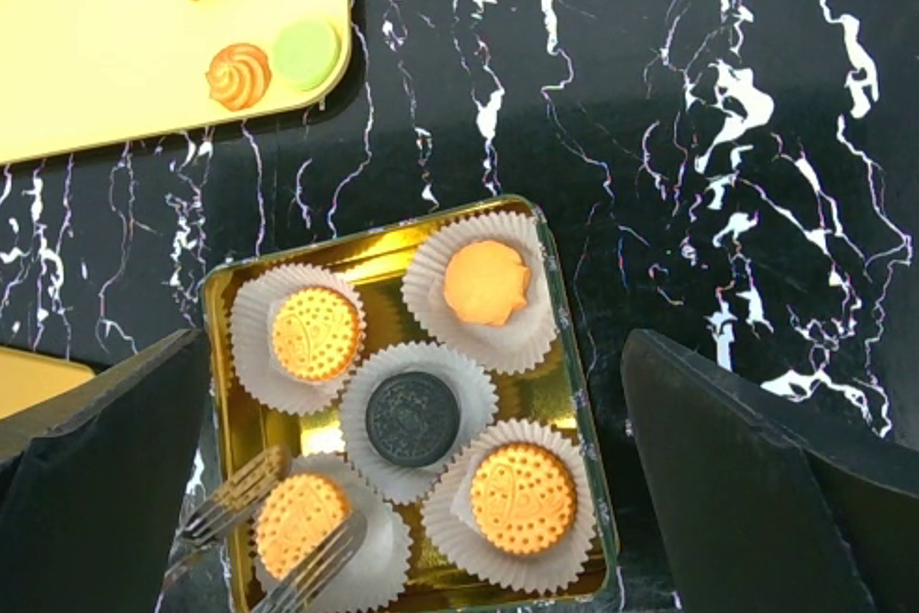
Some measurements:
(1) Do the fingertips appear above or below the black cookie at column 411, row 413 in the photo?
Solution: above
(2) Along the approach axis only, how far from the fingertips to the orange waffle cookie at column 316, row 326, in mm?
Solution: about 135 mm
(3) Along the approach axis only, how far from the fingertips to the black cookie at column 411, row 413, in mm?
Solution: about 88 mm
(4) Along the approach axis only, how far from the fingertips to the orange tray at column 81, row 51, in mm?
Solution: about 336 mm
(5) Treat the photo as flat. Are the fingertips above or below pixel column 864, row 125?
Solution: below
